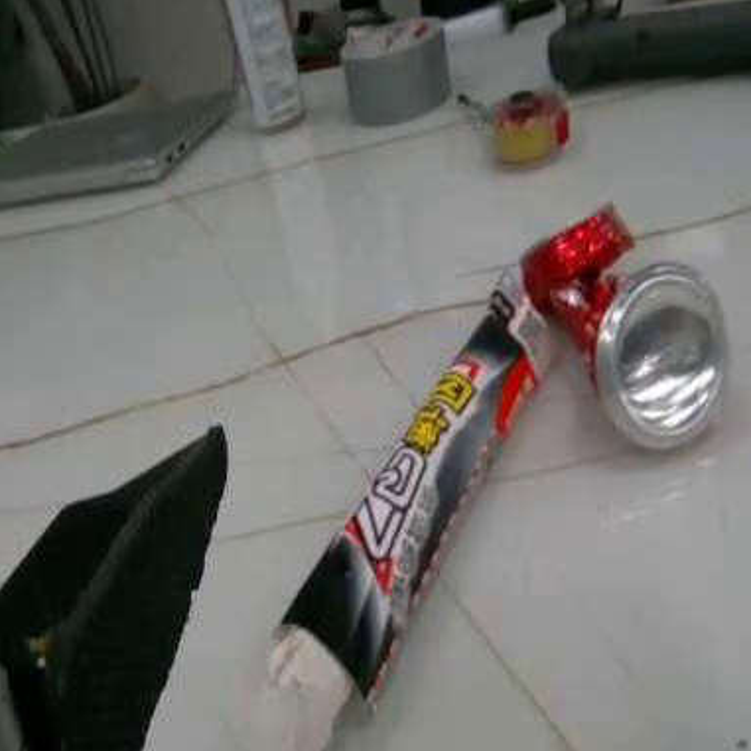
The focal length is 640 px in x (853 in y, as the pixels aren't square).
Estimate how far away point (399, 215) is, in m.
0.469
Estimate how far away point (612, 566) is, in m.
0.234
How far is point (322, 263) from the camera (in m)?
0.444
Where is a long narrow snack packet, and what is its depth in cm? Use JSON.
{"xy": [345, 623], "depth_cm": 20.7}
